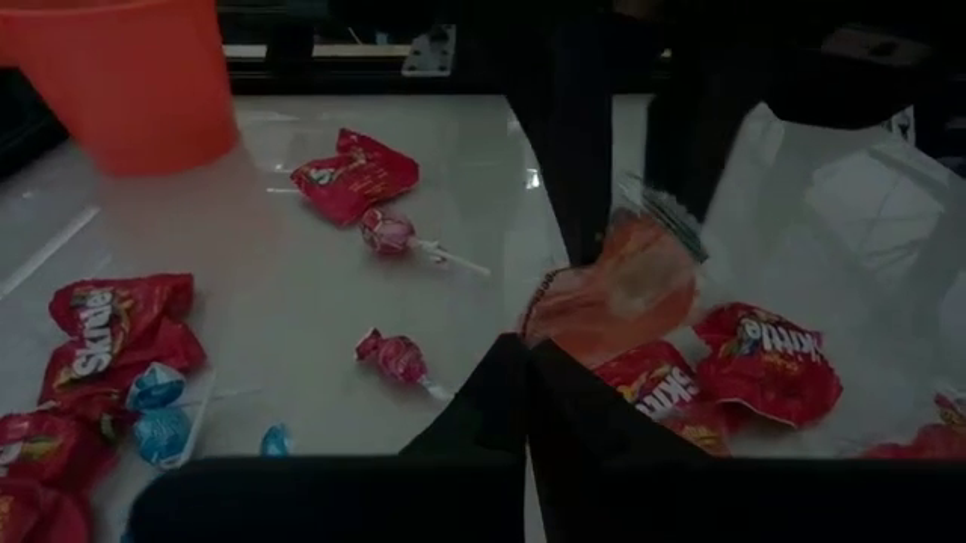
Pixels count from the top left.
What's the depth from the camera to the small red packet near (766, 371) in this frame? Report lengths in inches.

7.9 in from the camera.

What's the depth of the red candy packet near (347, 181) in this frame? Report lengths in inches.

13.1 in from the camera.

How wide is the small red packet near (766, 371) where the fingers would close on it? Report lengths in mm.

Somewhere near 61 mm.

